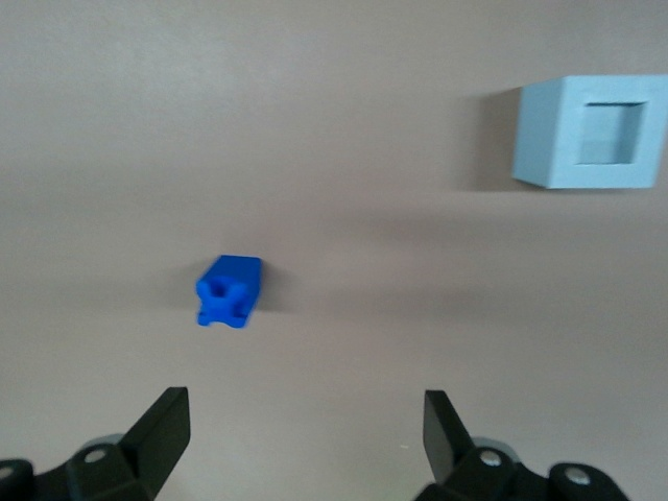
How far is the cube at (591, 133) displaced sideways from the gripper fingers? Answer in a sentence.

It's 8.9 in right.

What's the lateral misalignment of the block at (228, 292) relative to the jaws? Tell me briefly.

About 3.6 in left, I think.

If the gripper moves 5 in in the direction it points, is it still short of the cube at (591, 133), or not? Reply YES or NO.

YES

To line the tool tip up with the cube at (591, 133), do you move up or down in the image? Tell me briefly.

Up, toward the cube at (591, 133).

Moving forward 6 in along where it's aimed, does the hand stay short of the block at (228, 292)? Reply YES or NO.

YES

